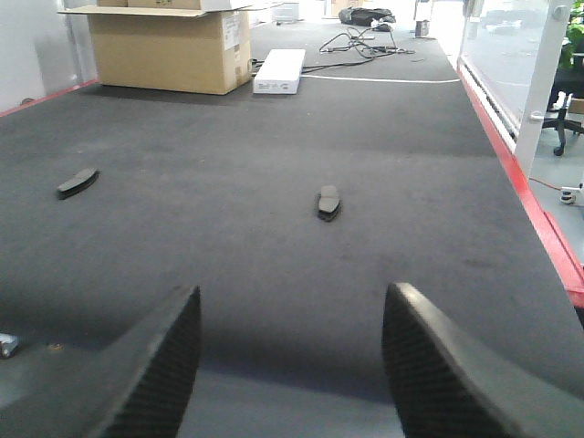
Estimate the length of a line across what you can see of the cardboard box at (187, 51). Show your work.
Real size ≈ 50.7 cm
Edges: (94, 47), (250, 54)
Size in the image = √((250 - 94)² + (54 - 47)²) = 156 px
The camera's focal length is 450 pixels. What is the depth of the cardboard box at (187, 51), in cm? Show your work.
Depth = focal length × real size / size in the image = 450 × 50.7 / 156 = 146.2 cm
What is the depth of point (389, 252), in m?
0.641
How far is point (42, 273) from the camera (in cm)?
60.4
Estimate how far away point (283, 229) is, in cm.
69.7
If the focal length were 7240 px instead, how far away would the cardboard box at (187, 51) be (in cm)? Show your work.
Depth = focal length × real size / size in the image = 7240 × 50.7 / 156 = 2353.0 cm
